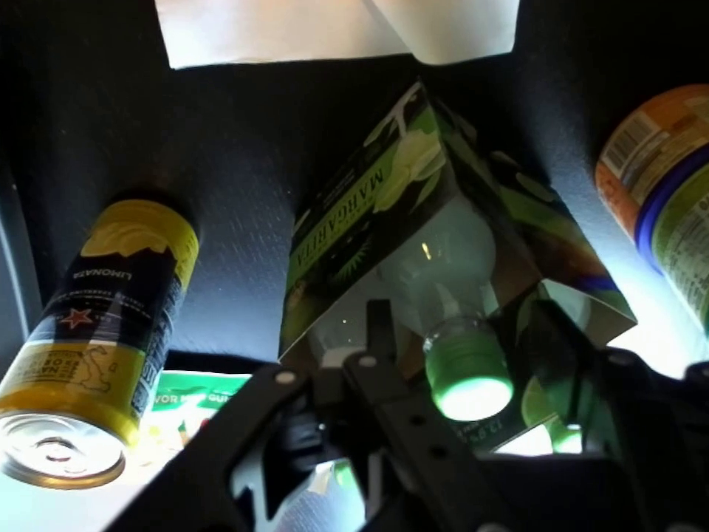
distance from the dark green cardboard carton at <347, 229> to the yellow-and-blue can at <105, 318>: 11.0 cm
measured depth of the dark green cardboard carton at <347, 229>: 23.2 cm
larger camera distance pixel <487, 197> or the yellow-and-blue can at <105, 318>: The yellow-and-blue can at <105, 318>
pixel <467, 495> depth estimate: 7.6 cm
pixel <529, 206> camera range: 23.8 cm
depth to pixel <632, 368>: 12.0 cm
